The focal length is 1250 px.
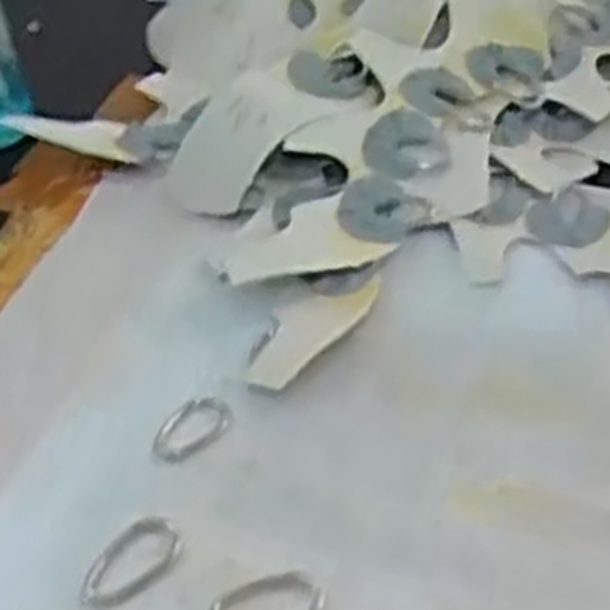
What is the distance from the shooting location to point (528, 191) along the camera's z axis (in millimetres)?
513

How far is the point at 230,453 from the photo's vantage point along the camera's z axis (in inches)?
16.65

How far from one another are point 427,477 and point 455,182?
0.141 metres

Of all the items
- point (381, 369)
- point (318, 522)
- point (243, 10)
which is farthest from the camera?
point (243, 10)

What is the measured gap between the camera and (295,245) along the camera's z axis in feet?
1.571

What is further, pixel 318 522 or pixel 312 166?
pixel 312 166

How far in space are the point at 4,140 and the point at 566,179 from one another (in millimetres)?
246

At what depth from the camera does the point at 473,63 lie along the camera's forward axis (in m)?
0.539

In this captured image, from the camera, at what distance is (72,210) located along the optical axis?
1.764ft

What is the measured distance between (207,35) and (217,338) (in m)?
0.201

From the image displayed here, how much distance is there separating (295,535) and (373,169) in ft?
0.539

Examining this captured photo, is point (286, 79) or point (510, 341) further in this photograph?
point (286, 79)

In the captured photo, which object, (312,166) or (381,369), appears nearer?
(381,369)

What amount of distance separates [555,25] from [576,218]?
122 mm

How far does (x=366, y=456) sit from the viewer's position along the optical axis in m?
0.416

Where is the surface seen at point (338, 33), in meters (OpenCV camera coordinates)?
(0.015, -0.122, 0.553)

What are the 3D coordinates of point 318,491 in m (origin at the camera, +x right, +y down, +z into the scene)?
(0.005, 0.059, 0.407)

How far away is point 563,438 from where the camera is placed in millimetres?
417

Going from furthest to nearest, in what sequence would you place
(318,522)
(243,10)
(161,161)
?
(243,10)
(161,161)
(318,522)

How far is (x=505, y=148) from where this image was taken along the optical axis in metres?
0.522

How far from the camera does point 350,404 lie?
432 mm

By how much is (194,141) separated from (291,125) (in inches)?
1.70

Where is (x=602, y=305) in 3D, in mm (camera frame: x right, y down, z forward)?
(109, 0, 452)
